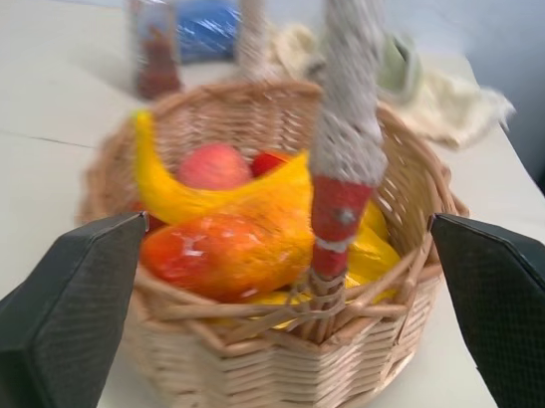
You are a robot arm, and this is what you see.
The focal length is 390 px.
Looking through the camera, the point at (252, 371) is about 6.1 inches away.
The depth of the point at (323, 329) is 5.5 inches.
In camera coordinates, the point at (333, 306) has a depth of 5.1 inches.
